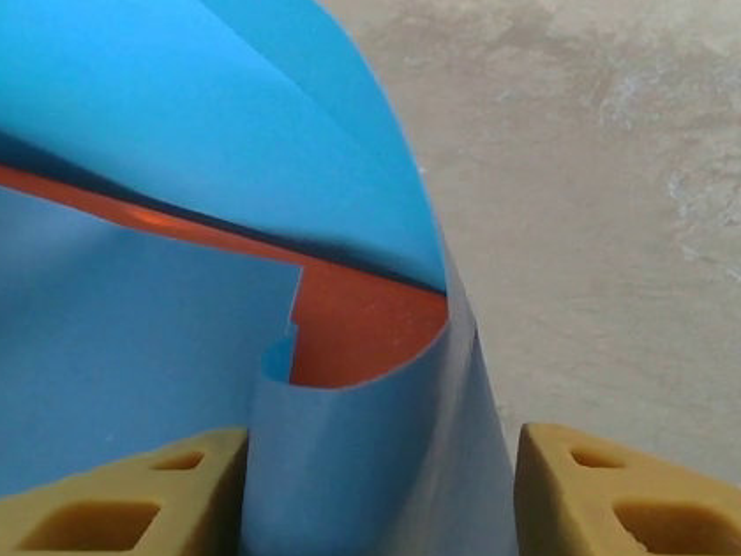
Q1. aligned with the paper at pixel 103,313 within 2.3 cm? True or false?
A1. False

Q2. How far is it, along the gripper's heading, from the fingertips to the paper at pixel 103,313 (centimetres)?
A2. 4

